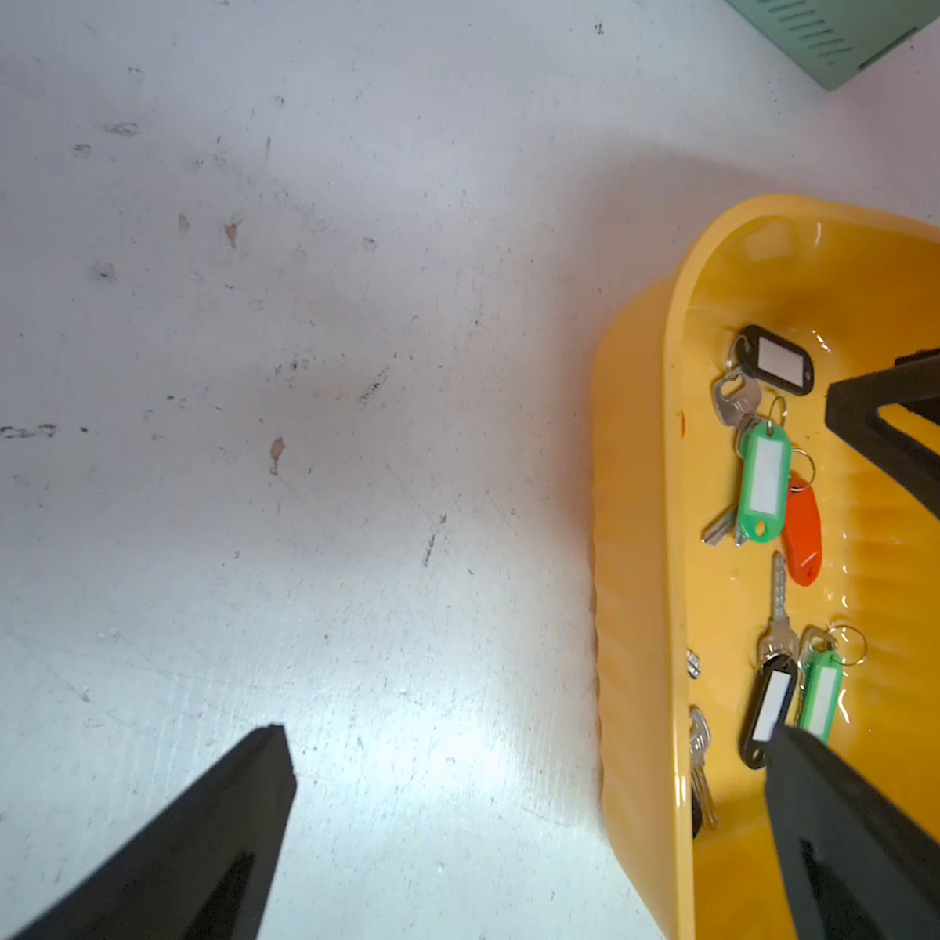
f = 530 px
[request] Where's the red tag @ 800,530 relative to the claw, left or right?
[reply] Right.
[request] Where's the green-tagged key @ 764,445 relative to the claw, left or right?
[reply] Right.
[request] Where's the black-tagged key @ 775,687 relative to the claw, left or right?
[reply] Right.
[request] Where's the yellow storage box @ 858,282 relative to the claw, left or right?
[reply] Right.
[request] Up or down in my own frame, to aim at the yellow storage box @ 858,282?
[reply] Up.
